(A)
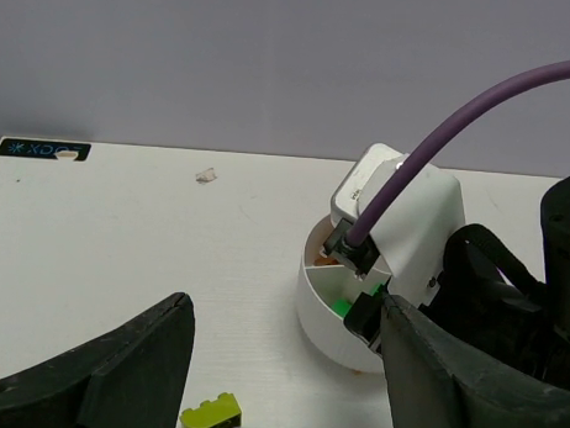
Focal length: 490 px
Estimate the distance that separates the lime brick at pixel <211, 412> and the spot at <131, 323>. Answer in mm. The Euclidean distance from the lime brick at pixel <211, 412> to the spot at <131, 323> measures 306 millimetres.
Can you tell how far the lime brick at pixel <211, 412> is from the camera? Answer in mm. From where the picture was taken, the lime brick at pixel <211, 412> is about 388 millimetres away.
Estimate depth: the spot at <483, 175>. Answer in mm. Measured from the camera, the spot at <483, 175> is 672 millimetres away.
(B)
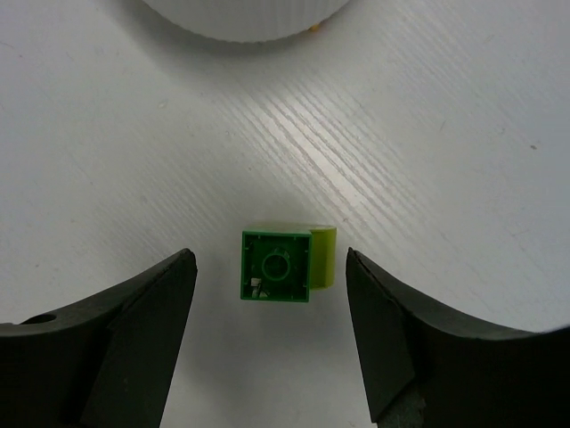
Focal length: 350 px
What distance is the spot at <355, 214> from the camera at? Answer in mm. Measured from the camera, the spot at <355, 214> is 198 millimetres away.
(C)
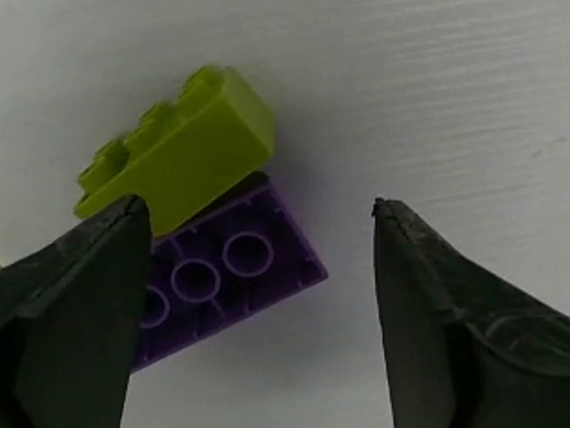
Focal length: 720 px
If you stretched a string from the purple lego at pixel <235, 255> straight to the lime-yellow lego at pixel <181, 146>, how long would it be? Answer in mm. Going straight from the purple lego at pixel <235, 255> to the lime-yellow lego at pixel <181, 146> covers 38 millimetres.
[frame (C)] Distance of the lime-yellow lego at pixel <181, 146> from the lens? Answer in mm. The lime-yellow lego at pixel <181, 146> has a depth from the camera of 166 millimetres.
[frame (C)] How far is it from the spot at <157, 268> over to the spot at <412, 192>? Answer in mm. The distance of the spot at <157, 268> from the spot at <412, 192> is about 74 millimetres.
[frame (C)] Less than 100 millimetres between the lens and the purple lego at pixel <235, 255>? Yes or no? No.
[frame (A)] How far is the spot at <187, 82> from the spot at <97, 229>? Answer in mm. The spot at <187, 82> and the spot at <97, 229> sit about 203 millimetres from each other.
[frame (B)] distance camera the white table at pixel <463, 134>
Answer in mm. The camera sees the white table at pixel <463, 134> at a depth of 193 millimetres.
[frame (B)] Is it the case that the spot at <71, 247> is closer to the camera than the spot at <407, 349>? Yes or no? No.
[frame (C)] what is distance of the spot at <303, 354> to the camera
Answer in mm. In camera coordinates, the spot at <303, 354> has a depth of 227 millimetres.
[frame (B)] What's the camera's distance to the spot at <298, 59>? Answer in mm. The distance from the camera to the spot at <298, 59> comes out to 191 millimetres.
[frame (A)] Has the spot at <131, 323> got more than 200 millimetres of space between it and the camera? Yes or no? No.
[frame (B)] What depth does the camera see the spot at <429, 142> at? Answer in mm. The spot at <429, 142> is at a depth of 194 millimetres.
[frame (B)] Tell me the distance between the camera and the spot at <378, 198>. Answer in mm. From where the picture was taken, the spot at <378, 198> is about 197 millimetres away.
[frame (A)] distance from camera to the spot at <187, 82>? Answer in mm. The depth of the spot at <187, 82> is 590 millimetres.
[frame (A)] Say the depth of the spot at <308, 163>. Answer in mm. The camera depth at the spot at <308, 163> is 659 millimetres.
